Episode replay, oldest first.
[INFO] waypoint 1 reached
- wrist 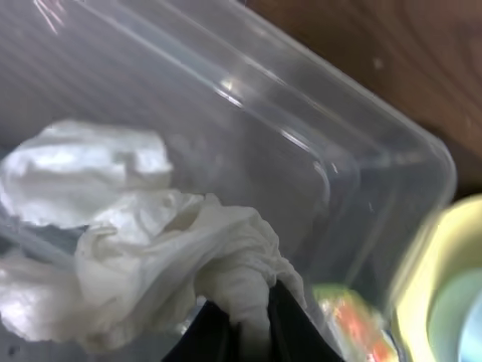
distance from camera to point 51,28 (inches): 9
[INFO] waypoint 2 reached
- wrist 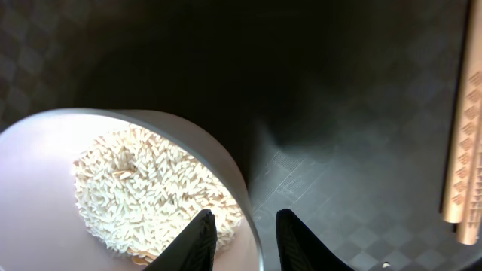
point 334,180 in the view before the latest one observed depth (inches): 10
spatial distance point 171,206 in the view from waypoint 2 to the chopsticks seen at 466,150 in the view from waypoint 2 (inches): 6
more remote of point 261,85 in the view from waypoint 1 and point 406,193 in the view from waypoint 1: point 261,85 in the view from waypoint 1
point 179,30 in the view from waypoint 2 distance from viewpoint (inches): 4
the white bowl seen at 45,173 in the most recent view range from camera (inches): 5
